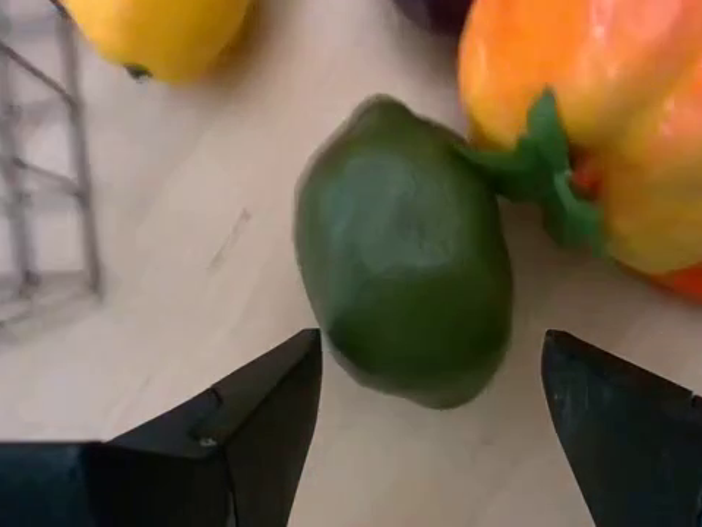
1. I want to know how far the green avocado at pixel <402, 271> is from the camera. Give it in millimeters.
95
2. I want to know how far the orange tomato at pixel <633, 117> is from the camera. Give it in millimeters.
78
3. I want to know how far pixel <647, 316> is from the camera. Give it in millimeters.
134
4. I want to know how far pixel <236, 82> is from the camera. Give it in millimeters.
148
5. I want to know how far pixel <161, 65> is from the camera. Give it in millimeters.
122
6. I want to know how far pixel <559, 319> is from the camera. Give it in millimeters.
137
